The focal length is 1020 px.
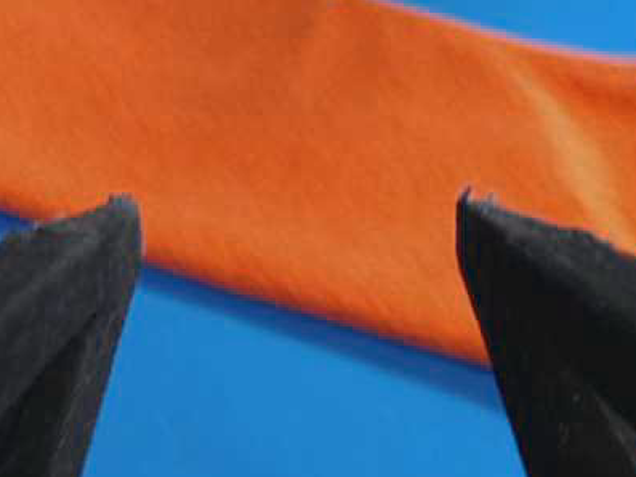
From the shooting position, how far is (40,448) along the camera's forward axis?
120mm

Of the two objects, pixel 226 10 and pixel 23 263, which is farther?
pixel 226 10

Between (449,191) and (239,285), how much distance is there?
85 mm

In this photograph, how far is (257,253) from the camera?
0.33 meters

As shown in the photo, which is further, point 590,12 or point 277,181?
point 590,12

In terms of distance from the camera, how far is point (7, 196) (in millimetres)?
340

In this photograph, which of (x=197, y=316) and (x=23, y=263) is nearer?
(x=23, y=263)

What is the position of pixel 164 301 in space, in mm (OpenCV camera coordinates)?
(-50, 21, 333)

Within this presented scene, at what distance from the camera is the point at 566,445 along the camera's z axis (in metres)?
0.12

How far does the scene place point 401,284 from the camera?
33.7 cm

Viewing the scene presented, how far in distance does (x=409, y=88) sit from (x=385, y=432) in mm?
136

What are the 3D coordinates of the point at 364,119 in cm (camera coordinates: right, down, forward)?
(1.7, -4.4, 37.7)

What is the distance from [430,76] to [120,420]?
17.8cm

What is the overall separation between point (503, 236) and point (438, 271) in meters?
0.21

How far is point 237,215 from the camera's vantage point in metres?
0.34

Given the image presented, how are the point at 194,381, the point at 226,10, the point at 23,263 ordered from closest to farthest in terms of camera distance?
the point at 23,263 → the point at 194,381 → the point at 226,10

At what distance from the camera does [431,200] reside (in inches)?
14.20

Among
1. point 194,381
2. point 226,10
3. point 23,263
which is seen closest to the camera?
point 23,263

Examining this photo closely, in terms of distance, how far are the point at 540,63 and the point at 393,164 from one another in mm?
85

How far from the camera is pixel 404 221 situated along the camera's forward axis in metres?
0.35

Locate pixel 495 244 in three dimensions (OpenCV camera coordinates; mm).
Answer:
(23, 1, 134)

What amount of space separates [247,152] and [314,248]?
1.87 inches

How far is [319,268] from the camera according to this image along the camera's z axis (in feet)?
1.10
